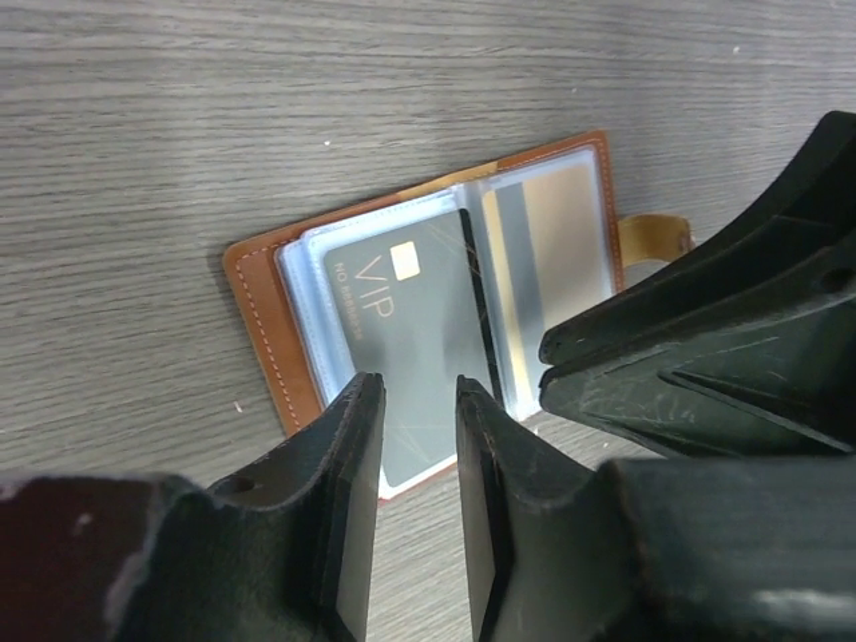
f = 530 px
The horizontal offset in the image from the tool tip to the grey-green VIP card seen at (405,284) is 0.4 cm left.
Along where the gripper points, the separation between its tips and the grey-green VIP card is 3.7 cm.
